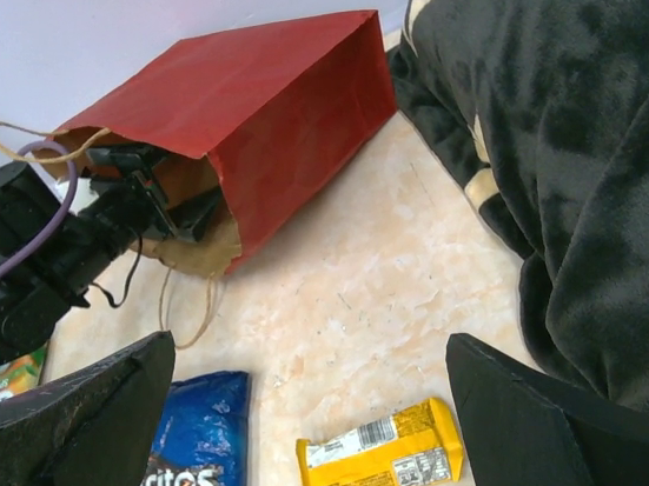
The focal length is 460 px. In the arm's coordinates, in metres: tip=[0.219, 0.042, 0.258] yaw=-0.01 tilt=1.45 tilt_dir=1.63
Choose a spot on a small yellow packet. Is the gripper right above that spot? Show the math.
Small yellow packet: pixel (398, 452)
Going straight down, the gripper lands at: (464, 466)
Error right in the picture ≈ -0.043 m
Error up in the picture ≈ 0.011 m
Picture right, in the arm's axes = (cos(yaw), sin(yaw)) = (cos(-0.01), sin(-0.01)) = (1.000, -0.010)
Picture up, in the arm's axes = (-sin(yaw), cos(yaw)) = (0.010, 1.000)
Move = error right * picture right + error up * picture up = -0.043 * (1.000, -0.010) + 0.011 * (0.010, 1.000) = (-0.043, 0.011) m
New position = tip + move = (0.219, 0.042) + (-0.043, 0.011) = (0.176, 0.053) m
Length of the move = sqrt((-0.043)^2 + 0.011^2) = 0.044 m
Lined up (within 0.02 m)? 0.044 >= 0.02, so no
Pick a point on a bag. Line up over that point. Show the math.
Bag: pixel (263, 110)
Going straight down, the gripper lands at: (464, 466)
Error right in the picture ≈ -0.082 m
Error up in the picture ≈ 0.245 m
Picture right, in the arm's axes = (cos(yaw), sin(yaw)) = (cos(-0.01), sin(-0.01)) = (1.000, -0.010)
Picture up, in the arm's axes = (-sin(yaw), cos(yaw)) = (0.010, 1.000)
Move = error right * picture right + error up * picture up = -0.082 * (1.000, -0.010) + 0.245 * (0.010, 1.000) = (-0.080, 0.246) m
New position = tip + move = (0.219, 0.042) + (-0.080, 0.246) = (0.139, 0.288) m
Length of the move = sqrt((-0.080)^2 + 0.246^2) = 0.259 m
Lined up before moving (within 0.02 m)? 0.259 >= 0.02, so no
